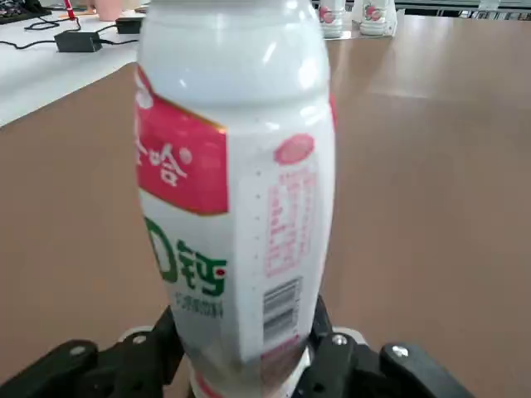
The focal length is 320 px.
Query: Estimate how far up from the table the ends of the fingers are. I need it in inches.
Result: 1.8
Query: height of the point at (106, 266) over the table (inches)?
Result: 0.0
